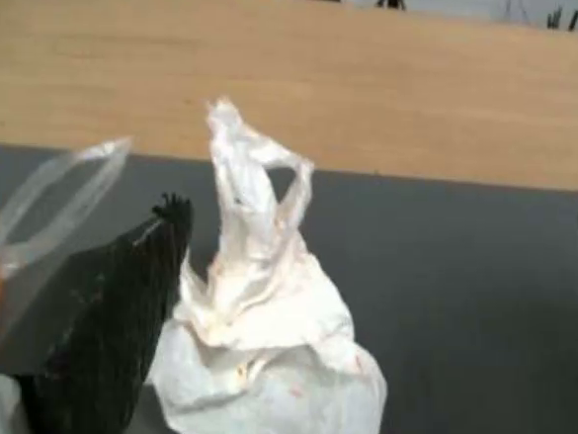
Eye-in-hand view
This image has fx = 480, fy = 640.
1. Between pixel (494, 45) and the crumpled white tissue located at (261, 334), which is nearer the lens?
The crumpled white tissue located at (261, 334)
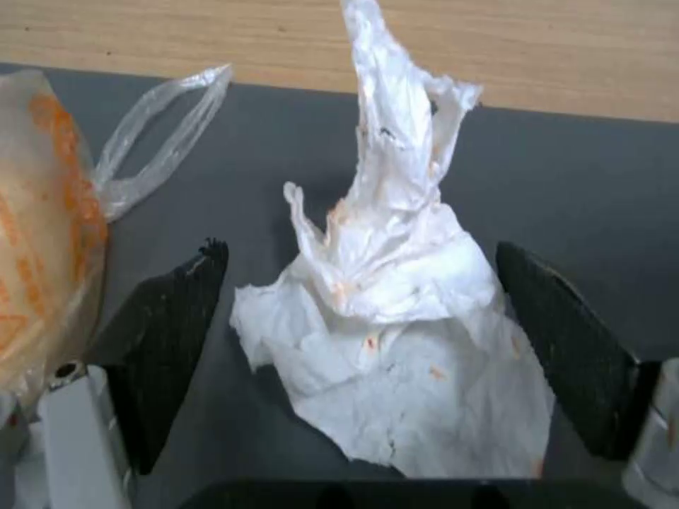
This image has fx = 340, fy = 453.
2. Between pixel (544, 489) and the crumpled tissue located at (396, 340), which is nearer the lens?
Pixel (544, 489)
